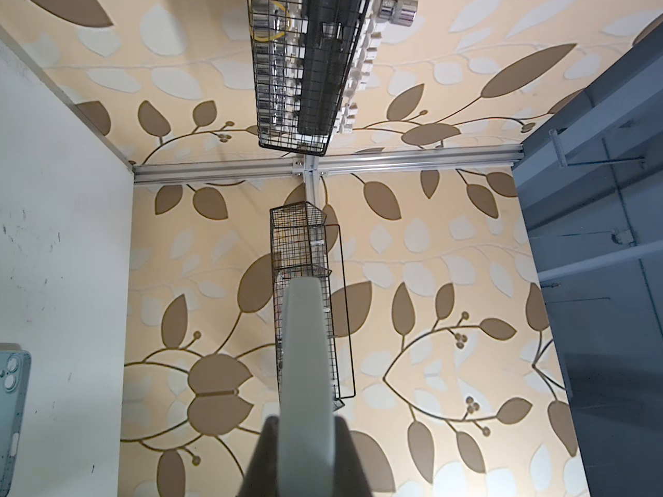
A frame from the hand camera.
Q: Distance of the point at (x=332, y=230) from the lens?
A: About 0.831 meters.
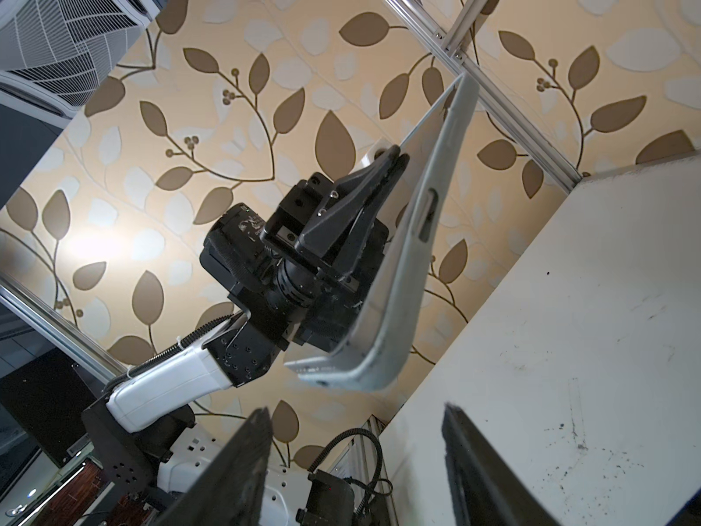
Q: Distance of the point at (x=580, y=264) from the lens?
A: About 0.490 meters.
